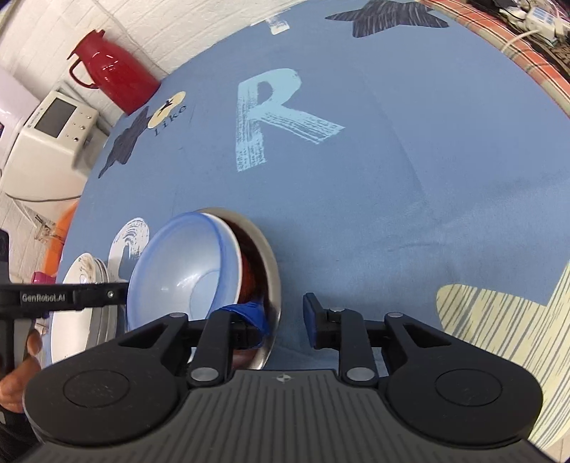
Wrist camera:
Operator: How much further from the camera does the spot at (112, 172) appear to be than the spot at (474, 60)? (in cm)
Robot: 27 cm
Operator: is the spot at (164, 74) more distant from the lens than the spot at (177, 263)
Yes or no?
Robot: Yes
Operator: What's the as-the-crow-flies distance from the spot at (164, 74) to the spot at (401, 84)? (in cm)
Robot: 73 cm
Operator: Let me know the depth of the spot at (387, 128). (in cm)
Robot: 21 cm
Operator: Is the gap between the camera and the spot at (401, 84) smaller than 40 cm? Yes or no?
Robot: Yes
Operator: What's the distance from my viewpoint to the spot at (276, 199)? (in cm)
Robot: 23 cm
